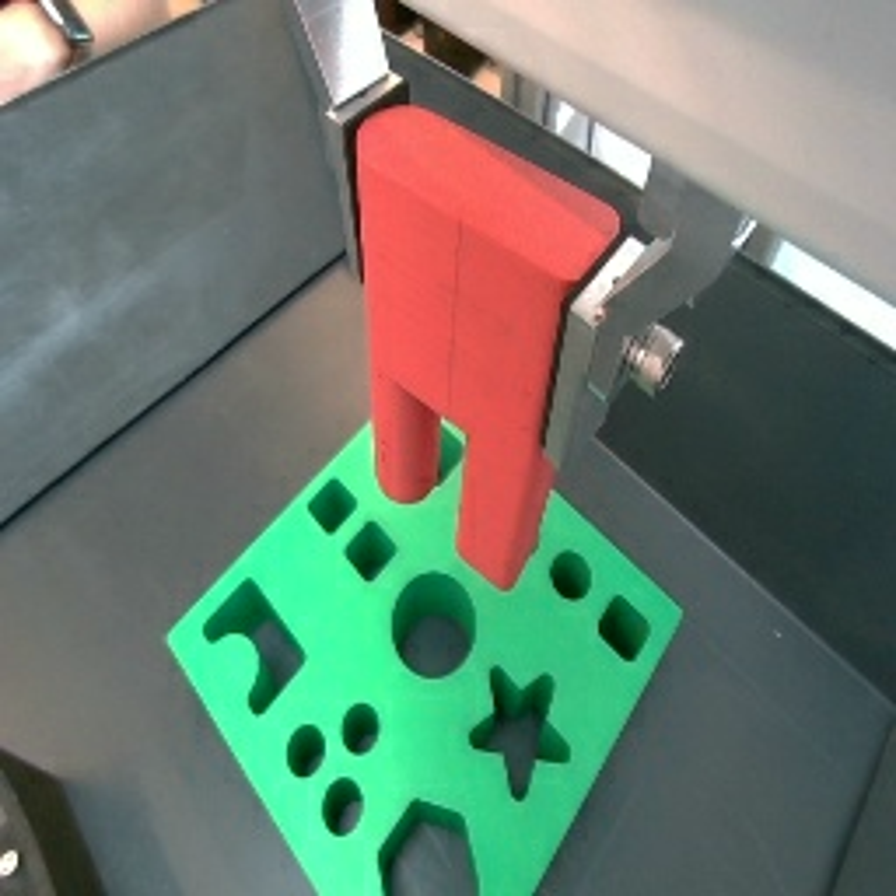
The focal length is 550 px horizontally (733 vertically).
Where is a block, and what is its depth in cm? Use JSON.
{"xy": [456, 264], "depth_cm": 11.9}
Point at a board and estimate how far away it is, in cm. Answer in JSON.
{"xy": [334, 649], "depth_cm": 33.6}
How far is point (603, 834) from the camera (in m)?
0.334
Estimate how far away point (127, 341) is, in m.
0.476
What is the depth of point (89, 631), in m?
0.395
